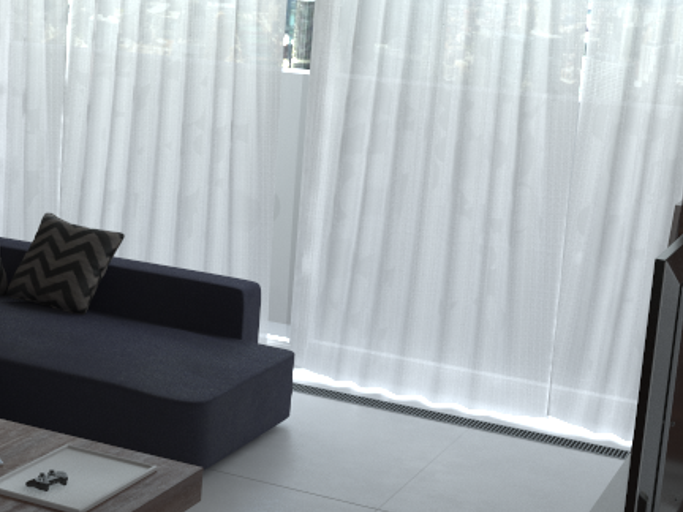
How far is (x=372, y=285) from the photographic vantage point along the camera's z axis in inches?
236

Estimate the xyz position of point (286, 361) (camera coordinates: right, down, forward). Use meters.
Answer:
(-0.21, 0.40, 5.36)

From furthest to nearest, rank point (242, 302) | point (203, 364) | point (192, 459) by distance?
point (242, 302), point (203, 364), point (192, 459)

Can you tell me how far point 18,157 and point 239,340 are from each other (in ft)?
5.90

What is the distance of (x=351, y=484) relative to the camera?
16.1 ft

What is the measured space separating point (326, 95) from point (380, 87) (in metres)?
0.25

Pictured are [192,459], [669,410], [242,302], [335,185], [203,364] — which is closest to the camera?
[669,410]

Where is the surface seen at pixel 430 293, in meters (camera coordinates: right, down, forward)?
(0.37, 0.15, 5.91)

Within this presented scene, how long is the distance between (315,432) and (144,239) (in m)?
1.49

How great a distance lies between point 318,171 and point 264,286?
60cm

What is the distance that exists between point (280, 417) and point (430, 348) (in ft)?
2.81

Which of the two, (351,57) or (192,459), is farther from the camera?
(351,57)

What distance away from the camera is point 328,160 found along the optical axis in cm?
598

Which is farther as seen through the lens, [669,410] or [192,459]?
[192,459]

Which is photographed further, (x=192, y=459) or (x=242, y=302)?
(x=242, y=302)

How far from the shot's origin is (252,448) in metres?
5.19

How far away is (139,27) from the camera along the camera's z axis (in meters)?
6.21

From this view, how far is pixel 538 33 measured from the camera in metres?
5.54

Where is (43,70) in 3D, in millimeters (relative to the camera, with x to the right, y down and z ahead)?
(-1413, -882, 6518)

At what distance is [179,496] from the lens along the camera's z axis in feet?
12.7

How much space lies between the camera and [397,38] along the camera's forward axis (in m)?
5.80

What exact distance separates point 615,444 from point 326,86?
187 centimetres

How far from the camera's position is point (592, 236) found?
561 centimetres
